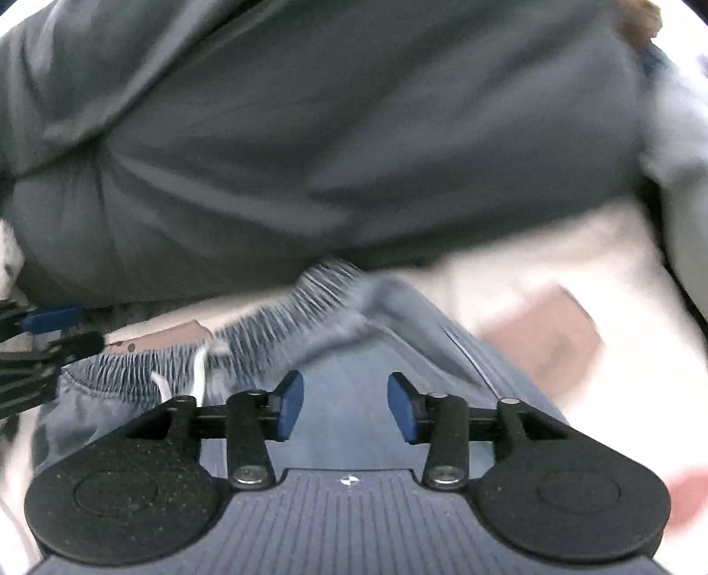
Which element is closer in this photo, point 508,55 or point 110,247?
point 508,55

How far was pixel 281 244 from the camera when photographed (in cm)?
24.1

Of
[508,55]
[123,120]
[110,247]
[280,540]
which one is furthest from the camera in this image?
[110,247]

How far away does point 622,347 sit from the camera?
156mm

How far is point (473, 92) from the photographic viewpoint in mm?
162

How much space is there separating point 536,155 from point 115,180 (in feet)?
1.024

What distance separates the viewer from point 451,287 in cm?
23.7

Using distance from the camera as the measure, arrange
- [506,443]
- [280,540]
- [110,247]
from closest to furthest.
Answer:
[280,540] < [506,443] < [110,247]

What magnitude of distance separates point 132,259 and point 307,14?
0.781 feet

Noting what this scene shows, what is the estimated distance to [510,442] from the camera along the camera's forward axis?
0.065m

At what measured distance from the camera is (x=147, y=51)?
0.480 feet

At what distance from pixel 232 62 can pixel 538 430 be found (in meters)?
0.235

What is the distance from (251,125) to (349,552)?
8.48 inches

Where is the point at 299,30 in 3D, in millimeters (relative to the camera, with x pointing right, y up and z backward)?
(-32, 151, -148)

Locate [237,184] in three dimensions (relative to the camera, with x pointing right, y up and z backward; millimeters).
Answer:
(-80, 71, -208)

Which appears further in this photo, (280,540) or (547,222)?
(547,222)

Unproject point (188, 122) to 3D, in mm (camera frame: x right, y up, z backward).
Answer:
(-111, 112, -181)

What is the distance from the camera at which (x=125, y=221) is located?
22.0 centimetres

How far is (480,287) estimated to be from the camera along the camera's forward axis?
226 millimetres

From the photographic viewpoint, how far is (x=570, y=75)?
14.2 centimetres

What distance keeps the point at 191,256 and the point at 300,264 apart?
9.1 cm

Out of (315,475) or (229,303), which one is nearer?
(315,475)

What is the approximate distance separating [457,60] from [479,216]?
4.36 inches
